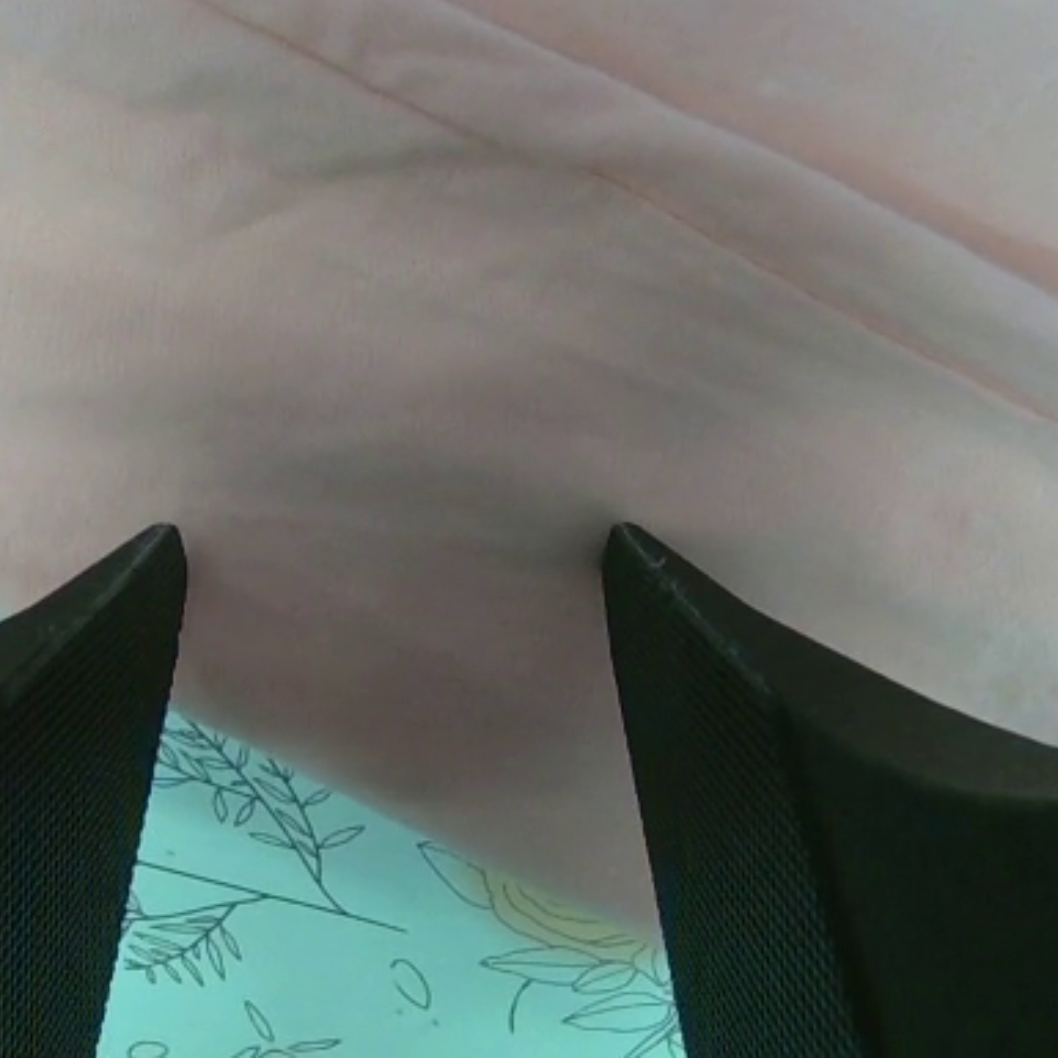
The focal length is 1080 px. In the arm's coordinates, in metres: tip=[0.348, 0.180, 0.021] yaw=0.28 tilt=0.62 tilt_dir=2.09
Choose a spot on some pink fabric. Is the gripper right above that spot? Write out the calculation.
Pink fabric: pixel (416, 163)
Going straight down, the gripper lands at: (403, 524)
Offset right in the image ≈ 0.002 m
Offset up in the image ≈ 0.051 m
Image right, in the arm's axes = (cos(yaw), sin(yaw)) = (cos(0.28), sin(0.28)) = (0.961, 0.276)
Image up, in the arm's axes = (-sin(yaw), cos(yaw)) = (-0.276, 0.961)
Move = offset right × image right + offset up × image up = 0.002 × (0.961, 0.276) + 0.051 × (-0.276, 0.961) = (-0.012, 0.050) m
Goal = tip + move = (0.348, 0.180) + (-0.012, 0.050) = (0.336, 0.230) m
Length of the move = √((-0.012)² + 0.050²) = 0.051 m
Lined up (within 0.02 m)? 0.051 ≥ 0.02, so no
